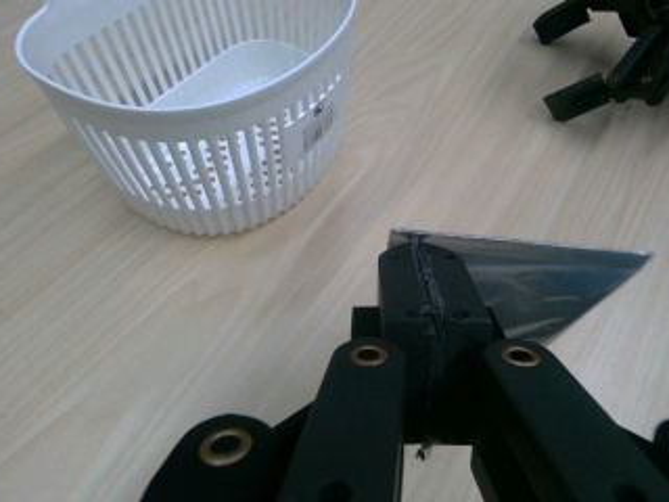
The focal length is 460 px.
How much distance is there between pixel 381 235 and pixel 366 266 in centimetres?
2.4

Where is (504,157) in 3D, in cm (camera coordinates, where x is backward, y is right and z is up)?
(-30.7, 11.9, 6.5)

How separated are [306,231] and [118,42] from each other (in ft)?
0.454

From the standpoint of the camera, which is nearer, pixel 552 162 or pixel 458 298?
pixel 458 298

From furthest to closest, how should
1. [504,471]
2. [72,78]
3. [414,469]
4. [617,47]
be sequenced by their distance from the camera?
[617,47] → [72,78] → [414,469] → [504,471]

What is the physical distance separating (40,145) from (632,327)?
1.238 feet

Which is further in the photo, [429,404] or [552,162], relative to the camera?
[552,162]

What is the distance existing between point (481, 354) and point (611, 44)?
425 millimetres

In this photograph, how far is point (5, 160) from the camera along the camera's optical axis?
299 mm

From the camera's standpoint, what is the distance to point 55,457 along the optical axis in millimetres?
210

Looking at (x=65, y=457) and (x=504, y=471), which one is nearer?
(x=504, y=471)

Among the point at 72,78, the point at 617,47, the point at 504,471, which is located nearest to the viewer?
the point at 504,471

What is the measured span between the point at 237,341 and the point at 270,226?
0.072 m

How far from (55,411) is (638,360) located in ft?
0.964

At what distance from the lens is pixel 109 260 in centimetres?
26.2

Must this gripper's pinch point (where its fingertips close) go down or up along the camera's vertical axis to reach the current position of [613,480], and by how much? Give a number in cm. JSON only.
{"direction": "down", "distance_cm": 1.7}

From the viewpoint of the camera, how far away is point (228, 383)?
226 millimetres

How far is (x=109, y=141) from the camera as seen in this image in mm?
202

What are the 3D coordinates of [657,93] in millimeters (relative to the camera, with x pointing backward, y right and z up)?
(-267, 204, 100)

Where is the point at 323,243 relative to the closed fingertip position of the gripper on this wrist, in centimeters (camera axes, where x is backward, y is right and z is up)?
(-15.6, -2.6, 1.2)

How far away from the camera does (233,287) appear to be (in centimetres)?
25.4

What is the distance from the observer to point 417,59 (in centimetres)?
36.0

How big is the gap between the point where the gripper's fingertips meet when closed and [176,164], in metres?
0.138

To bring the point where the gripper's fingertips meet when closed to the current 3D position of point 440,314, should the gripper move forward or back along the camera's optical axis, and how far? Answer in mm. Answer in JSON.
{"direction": "back", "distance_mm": 31}

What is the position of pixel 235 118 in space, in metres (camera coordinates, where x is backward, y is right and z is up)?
(-0.192, -0.040, 0.055)

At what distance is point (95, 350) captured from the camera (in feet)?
0.772

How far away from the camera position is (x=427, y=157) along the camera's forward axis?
305 millimetres
